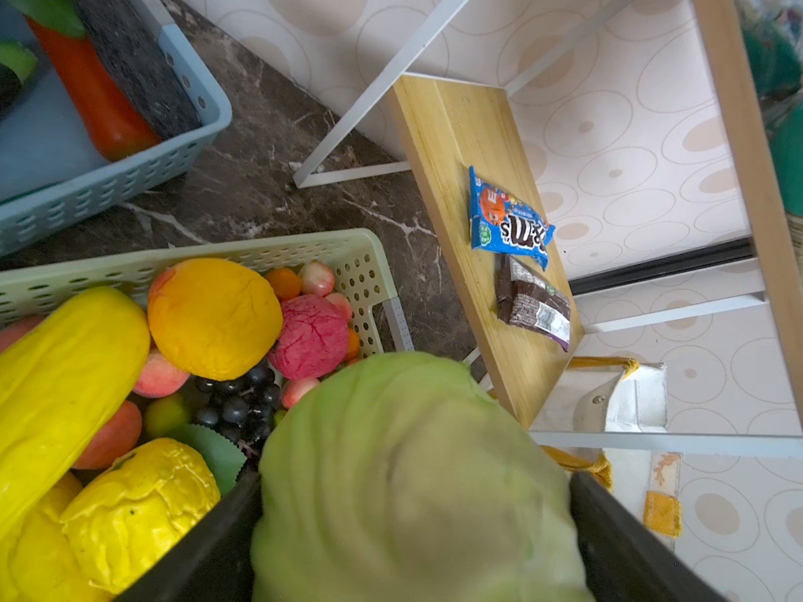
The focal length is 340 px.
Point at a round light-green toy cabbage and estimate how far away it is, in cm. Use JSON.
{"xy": [376, 500], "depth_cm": 7.0}
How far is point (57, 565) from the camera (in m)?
0.168
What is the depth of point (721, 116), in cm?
15.1
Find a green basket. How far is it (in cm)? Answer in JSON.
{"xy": [346, 254], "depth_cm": 33.3}
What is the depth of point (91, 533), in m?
0.164
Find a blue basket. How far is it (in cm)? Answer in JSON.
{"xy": [22, 216], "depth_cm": 16.8}
